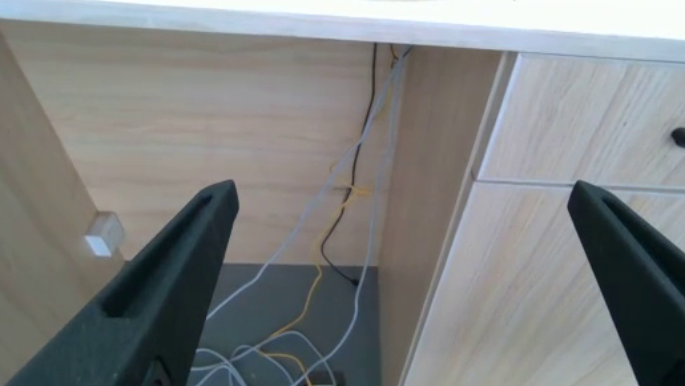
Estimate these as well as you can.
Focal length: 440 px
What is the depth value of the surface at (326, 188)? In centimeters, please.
110.8 cm.

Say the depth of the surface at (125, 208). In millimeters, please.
1198 mm.

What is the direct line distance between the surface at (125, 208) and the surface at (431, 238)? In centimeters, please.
92.6 cm.

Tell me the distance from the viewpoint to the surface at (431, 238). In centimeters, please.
55.2 cm.

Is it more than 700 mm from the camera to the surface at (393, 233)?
Yes.

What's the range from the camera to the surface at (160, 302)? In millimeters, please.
88 mm.

